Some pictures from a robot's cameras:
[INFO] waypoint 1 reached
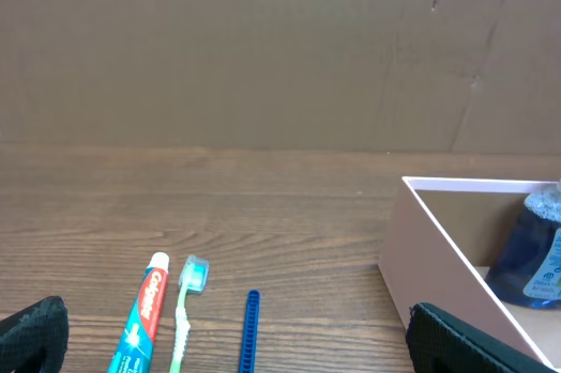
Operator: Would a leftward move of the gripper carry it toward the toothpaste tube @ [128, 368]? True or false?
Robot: true
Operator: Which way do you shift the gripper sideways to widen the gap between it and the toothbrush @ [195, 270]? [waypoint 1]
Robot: right
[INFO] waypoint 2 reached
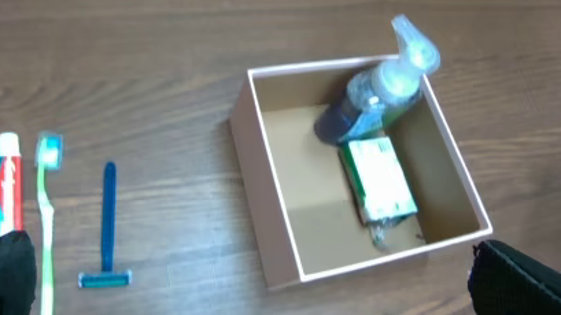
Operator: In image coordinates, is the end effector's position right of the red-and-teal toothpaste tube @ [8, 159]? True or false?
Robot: true
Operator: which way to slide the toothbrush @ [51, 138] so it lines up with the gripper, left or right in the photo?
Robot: right
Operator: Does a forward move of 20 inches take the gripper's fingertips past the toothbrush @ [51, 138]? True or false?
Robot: true
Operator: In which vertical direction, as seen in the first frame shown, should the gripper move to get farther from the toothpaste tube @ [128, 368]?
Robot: up
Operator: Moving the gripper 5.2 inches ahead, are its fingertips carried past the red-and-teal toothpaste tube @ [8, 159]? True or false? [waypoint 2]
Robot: false
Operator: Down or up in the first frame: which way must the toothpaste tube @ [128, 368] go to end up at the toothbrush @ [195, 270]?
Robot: up
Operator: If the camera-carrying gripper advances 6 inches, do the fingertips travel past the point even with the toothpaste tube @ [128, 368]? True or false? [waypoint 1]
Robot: true
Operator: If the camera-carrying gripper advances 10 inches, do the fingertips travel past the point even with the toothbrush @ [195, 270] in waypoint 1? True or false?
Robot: true
